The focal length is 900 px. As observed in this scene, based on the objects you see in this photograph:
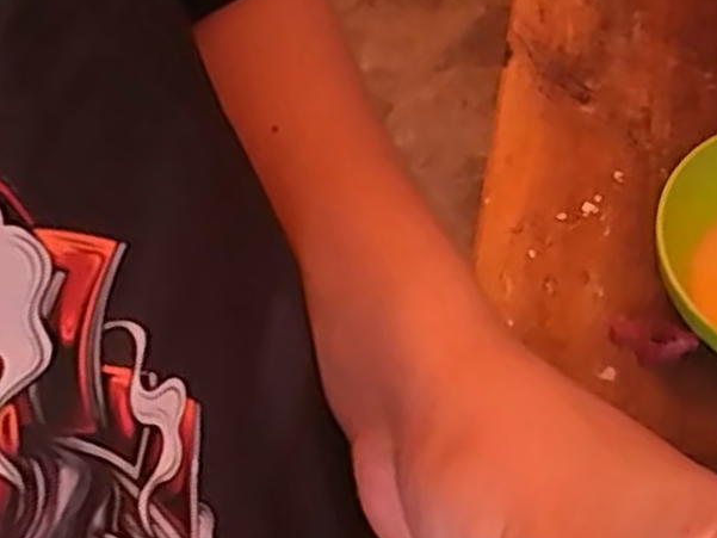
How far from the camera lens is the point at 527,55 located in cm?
64.9

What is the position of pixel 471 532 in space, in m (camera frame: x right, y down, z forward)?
(0.026, 0.059, 0.204)

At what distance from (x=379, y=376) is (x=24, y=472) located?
89 mm

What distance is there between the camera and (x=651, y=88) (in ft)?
1.98

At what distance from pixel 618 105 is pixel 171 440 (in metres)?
0.47

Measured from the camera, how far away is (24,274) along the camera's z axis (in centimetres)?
18.3

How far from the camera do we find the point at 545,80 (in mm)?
633

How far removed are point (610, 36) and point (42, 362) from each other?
1.793 ft

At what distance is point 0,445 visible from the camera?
0.18 meters

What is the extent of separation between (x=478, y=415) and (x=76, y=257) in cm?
9.3

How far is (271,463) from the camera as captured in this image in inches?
10.25

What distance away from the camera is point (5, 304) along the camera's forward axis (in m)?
0.18

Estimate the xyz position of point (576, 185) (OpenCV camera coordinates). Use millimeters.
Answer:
(145, -55, 581)

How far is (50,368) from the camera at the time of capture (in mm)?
191

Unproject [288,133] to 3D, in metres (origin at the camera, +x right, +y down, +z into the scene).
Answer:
(-0.022, -0.045, 0.307)

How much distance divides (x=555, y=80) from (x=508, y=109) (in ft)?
0.14

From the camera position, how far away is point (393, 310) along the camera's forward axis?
9.86 inches

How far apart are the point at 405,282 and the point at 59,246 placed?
9.9 centimetres
